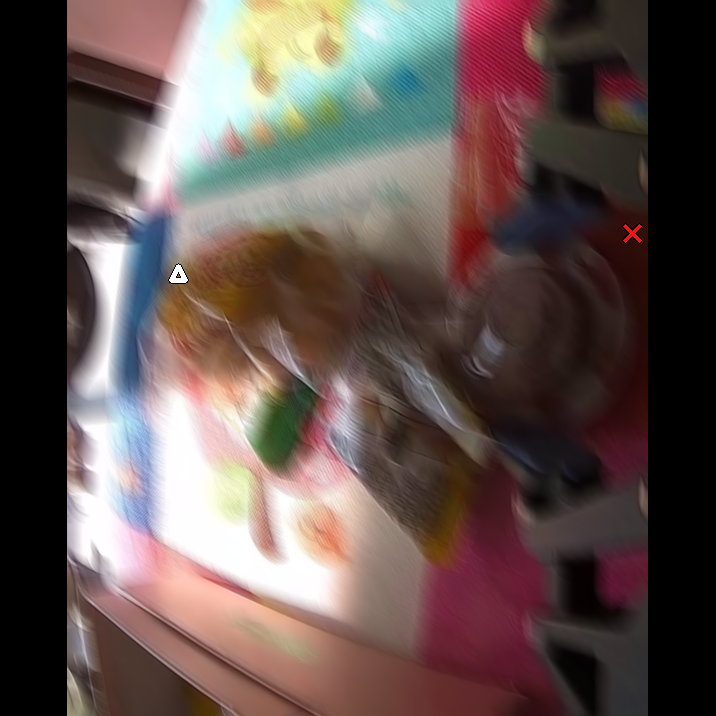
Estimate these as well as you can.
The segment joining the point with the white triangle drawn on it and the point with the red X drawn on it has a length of 15.9 centimeters.
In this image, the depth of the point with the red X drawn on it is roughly 14.5 centimeters.
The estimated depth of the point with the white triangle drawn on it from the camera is 20.1 centimeters.
